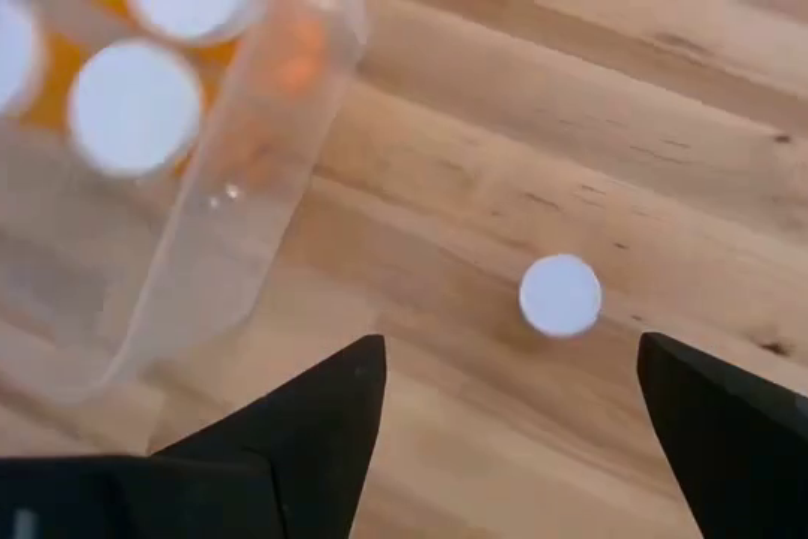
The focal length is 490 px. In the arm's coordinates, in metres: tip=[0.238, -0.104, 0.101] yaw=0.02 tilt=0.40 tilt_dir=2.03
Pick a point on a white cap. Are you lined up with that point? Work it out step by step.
White cap: at (560, 291)
Spot straight below the gripper: (533, 323)
Offset right in the picture ≈ 0.009 m
Offset up in the picture ≈ 0.011 m
Picture right, in the arm's axes = (cos(yaw), sin(yaw)) = (cos(0.02), sin(0.02)) = (1.000, 0.020)
Picture up, in the arm's axes = (-sin(yaw), cos(yaw)) = (-0.020, 1.000)
Move = offset right × picture right + offset up × picture up = 0.009 × (1.000, 0.020) + 0.011 × (-0.020, 1.000) = (0.009, 0.011) m
New position = tip + move = (0.238, -0.104) + (0.009, 0.011) = (0.247, -0.093) m
Distance to move = √(0.009² + 0.011²) = 0.014 m
Lined up (within 0.02 m)? 0.014 < 0.02, so yes
